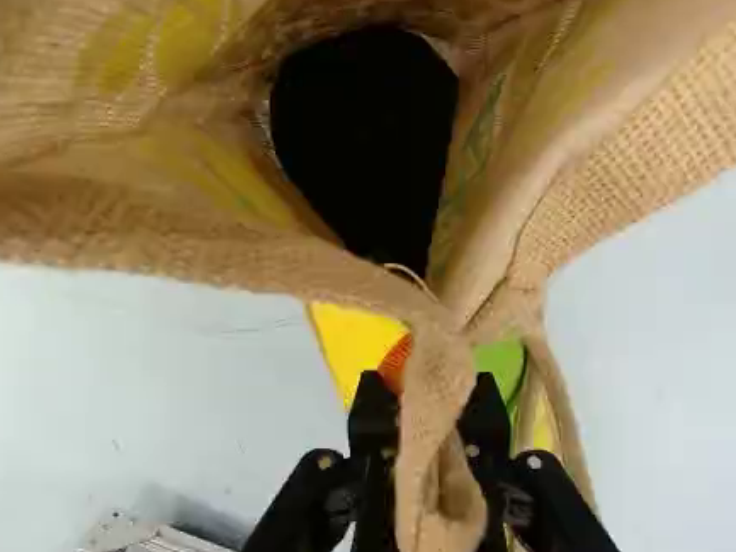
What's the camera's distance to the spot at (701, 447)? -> About 44.0 cm.
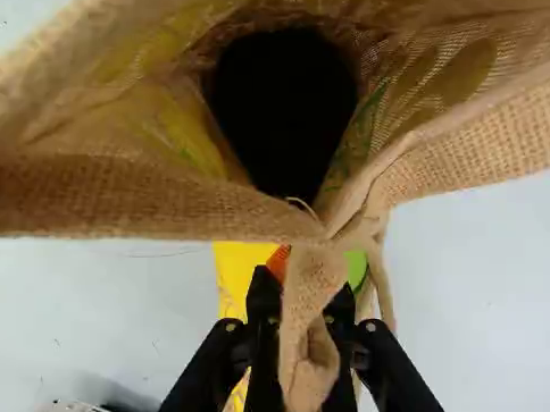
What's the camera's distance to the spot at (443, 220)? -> About 33.2 cm.
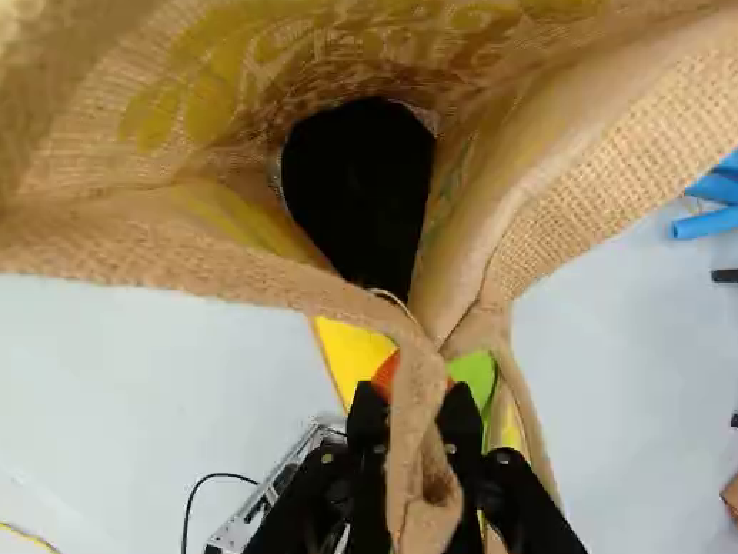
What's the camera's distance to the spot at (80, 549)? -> About 108.3 cm.
